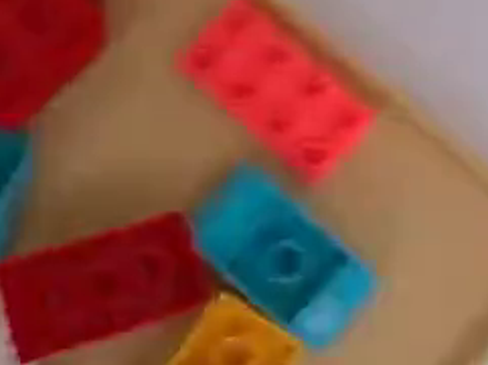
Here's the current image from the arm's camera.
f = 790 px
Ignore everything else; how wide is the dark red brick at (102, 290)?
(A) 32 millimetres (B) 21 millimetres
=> (A)
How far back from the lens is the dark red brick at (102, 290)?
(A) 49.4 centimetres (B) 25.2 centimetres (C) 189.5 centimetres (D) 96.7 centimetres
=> (B)
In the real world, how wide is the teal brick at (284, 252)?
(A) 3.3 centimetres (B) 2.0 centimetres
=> (A)
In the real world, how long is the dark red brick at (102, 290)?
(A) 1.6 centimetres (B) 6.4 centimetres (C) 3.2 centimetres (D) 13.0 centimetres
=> (B)
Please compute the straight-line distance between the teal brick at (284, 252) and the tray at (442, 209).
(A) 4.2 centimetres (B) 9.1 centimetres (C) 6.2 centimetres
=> (C)
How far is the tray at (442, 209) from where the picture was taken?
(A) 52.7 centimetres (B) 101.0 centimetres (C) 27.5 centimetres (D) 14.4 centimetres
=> (C)
